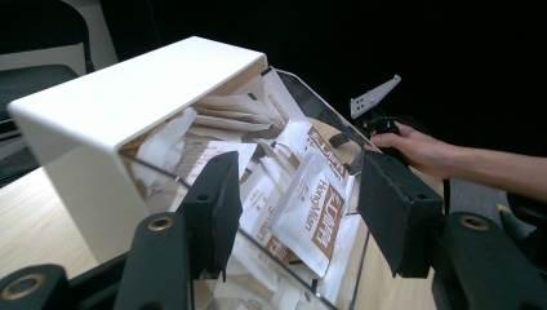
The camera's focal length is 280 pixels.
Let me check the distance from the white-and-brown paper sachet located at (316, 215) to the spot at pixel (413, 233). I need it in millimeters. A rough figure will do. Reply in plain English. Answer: The distance is about 87 mm.
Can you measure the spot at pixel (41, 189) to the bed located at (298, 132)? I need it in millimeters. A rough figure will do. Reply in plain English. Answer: No bed in view, so I can't say.
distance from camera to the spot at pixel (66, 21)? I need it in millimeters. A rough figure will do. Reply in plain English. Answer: 911 mm, roughly.
